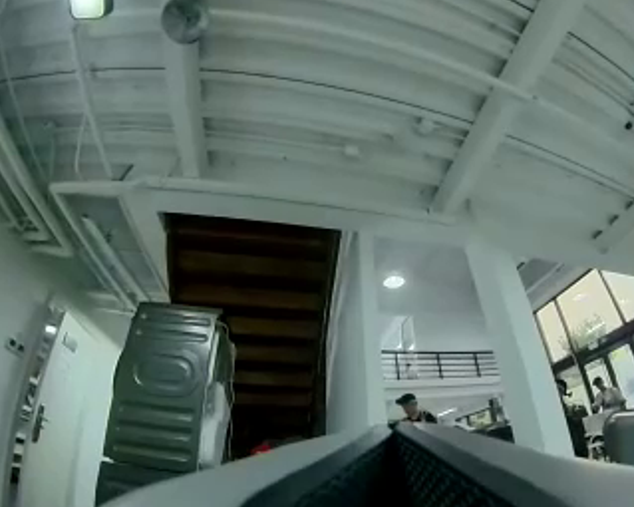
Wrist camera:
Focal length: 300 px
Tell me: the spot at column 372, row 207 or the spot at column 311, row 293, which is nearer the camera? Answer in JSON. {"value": "spot at column 372, row 207"}
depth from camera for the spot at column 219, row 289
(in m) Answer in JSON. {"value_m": 2.45}
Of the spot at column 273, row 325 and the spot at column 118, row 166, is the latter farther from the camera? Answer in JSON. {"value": false}
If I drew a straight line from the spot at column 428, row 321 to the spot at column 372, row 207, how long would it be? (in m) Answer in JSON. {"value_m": 7.04}
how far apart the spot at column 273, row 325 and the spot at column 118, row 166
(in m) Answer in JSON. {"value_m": 1.71}
